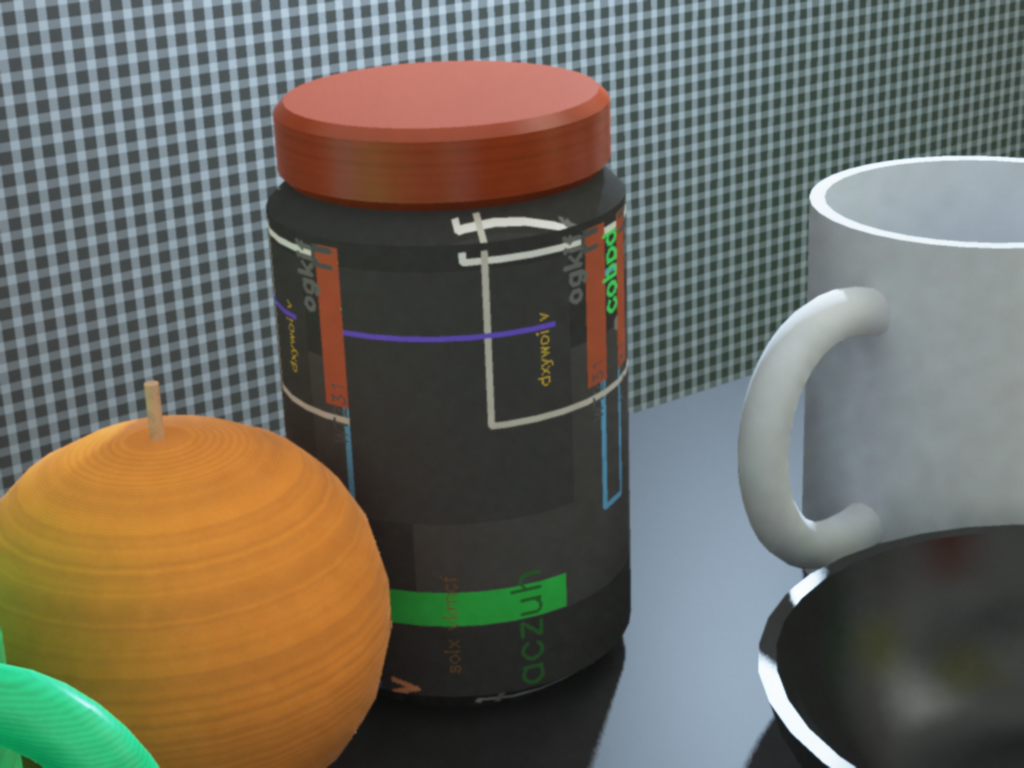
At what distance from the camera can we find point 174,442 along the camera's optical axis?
311mm

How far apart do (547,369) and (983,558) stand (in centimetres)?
9.5

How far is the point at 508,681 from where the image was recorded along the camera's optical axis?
0.353 metres

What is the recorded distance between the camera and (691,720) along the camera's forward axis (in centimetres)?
35.3

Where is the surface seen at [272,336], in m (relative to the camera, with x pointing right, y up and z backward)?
(-0.103, 0.020, -0.782)

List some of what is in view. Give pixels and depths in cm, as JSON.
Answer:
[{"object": "mug", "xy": [900, 366], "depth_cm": 36.5}]

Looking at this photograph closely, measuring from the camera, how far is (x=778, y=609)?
0.327 m

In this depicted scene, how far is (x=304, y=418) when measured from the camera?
34.7 cm

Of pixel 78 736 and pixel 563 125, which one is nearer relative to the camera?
pixel 78 736

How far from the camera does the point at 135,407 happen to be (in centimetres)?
75.1

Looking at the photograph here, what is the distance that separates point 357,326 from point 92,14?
0.409 meters

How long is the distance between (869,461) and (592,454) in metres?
0.066

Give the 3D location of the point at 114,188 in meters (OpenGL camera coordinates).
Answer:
(-0.158, 0.078, -0.719)

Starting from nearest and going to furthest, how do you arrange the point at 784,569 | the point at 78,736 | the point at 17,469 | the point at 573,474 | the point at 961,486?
the point at 78,736
the point at 573,474
the point at 961,486
the point at 784,569
the point at 17,469

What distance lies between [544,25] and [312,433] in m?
0.510

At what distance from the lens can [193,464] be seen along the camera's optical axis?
0.999 ft

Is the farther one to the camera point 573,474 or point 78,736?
point 573,474

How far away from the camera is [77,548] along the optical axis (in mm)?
293
